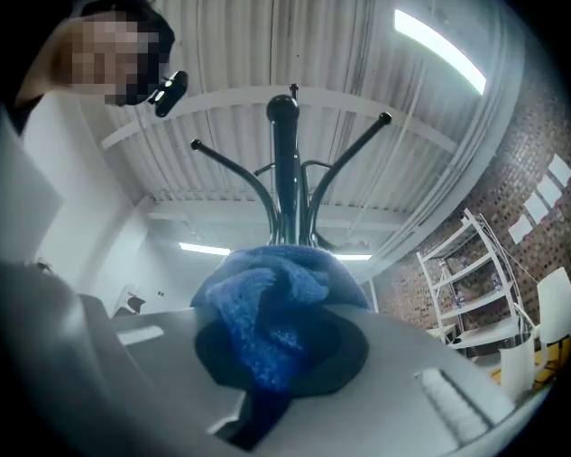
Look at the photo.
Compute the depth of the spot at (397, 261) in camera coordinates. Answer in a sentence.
The z-distance from the camera to the spot at (397, 261) is 2.61 metres.
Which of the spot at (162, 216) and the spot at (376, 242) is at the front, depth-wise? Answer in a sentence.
Out of the spot at (162, 216) and the spot at (376, 242), closest to the camera is the spot at (162, 216).
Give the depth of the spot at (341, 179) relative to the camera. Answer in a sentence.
Measured from the camera, the spot at (341, 179) is 1.87 metres away.
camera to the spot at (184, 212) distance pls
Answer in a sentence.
The camera is separated from the spot at (184, 212) by 2.19 metres.
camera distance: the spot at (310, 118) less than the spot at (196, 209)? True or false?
true
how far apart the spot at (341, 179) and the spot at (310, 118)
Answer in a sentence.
As the crow flies, the spot at (341, 179) to the spot at (310, 118) is 0.97 metres.
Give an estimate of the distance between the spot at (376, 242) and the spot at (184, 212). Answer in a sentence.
The real-world distance between the spot at (376, 242) and the spot at (184, 212) is approximately 4.27 metres.
